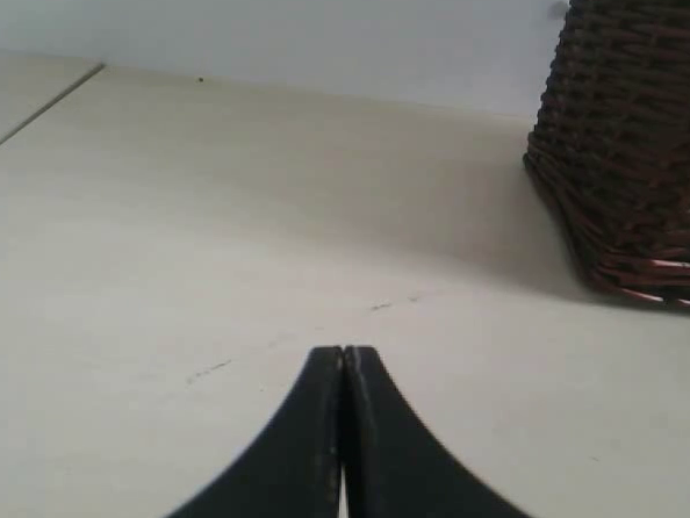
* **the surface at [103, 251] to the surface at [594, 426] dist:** 33 centimetres
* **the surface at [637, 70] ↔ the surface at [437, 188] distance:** 19 centimetres
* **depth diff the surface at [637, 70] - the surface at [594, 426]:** 5 centimetres
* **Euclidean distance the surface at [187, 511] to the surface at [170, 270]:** 35 centimetres
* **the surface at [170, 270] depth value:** 40 centimetres
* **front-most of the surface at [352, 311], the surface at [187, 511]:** the surface at [187, 511]
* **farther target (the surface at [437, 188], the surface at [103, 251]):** the surface at [437, 188]
